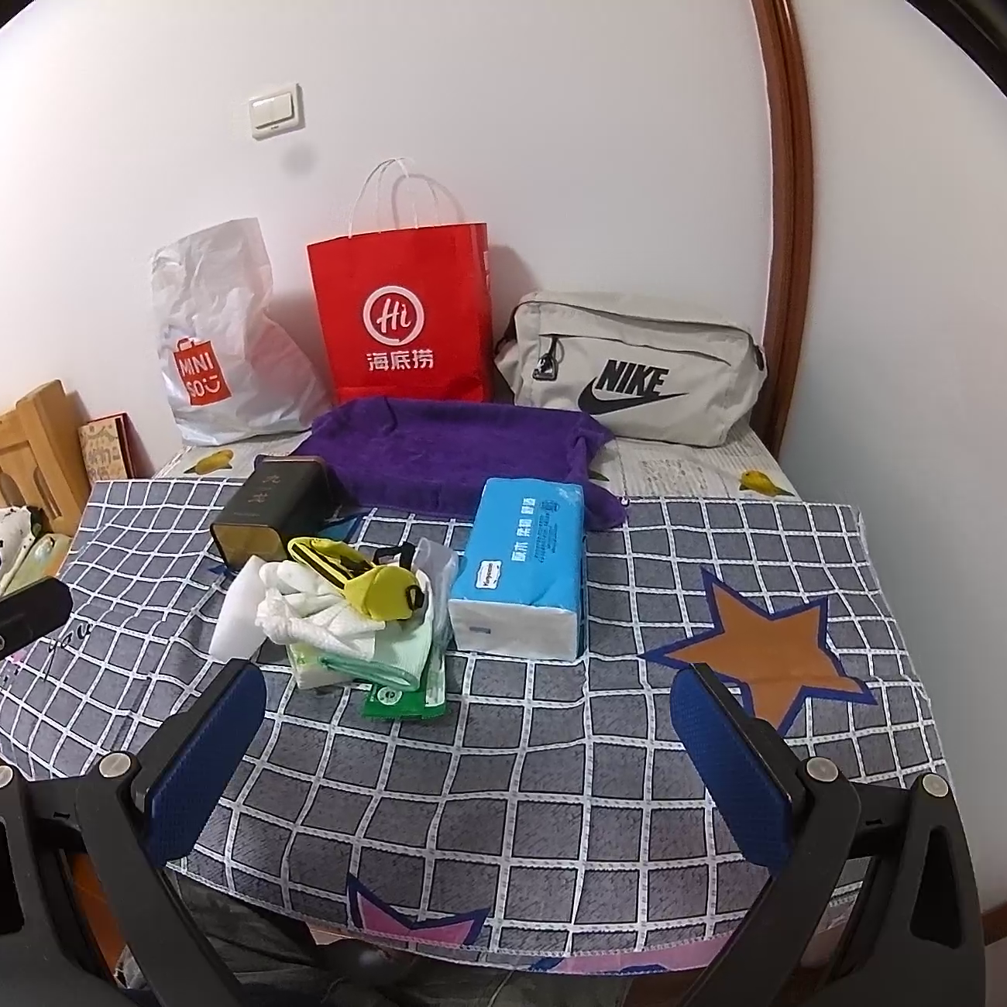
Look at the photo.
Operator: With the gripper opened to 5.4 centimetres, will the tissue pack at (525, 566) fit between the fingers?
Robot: No.
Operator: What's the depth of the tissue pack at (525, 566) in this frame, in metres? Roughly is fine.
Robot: ~0.33 metres.
